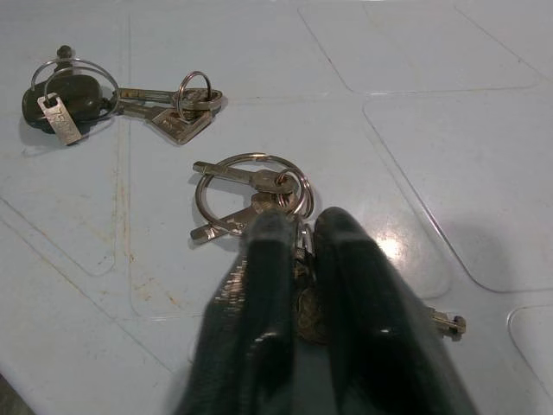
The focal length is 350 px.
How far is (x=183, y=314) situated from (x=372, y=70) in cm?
15.5

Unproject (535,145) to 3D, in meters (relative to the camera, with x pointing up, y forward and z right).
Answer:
(0.025, 0.152, 0.113)

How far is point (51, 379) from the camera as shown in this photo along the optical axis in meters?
0.090

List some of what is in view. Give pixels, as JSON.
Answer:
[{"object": "silver key ring", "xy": [250, 191]}]

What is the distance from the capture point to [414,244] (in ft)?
0.385

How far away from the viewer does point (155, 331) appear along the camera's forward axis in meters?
0.098

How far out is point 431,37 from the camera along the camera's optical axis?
0.212m

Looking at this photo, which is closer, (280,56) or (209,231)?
(209,231)

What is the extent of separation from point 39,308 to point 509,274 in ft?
0.475

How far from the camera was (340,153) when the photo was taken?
0.473 feet

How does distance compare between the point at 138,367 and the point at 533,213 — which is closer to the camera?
the point at 138,367

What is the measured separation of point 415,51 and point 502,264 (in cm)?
13.9

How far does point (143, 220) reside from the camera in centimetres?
12.2

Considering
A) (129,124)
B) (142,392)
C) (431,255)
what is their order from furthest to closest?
(129,124)
(431,255)
(142,392)

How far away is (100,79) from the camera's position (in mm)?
171

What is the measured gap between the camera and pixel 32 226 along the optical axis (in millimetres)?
119

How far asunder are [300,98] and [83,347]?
13.3 cm

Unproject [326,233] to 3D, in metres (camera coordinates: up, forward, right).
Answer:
(-0.008, 0.094, 0.013)
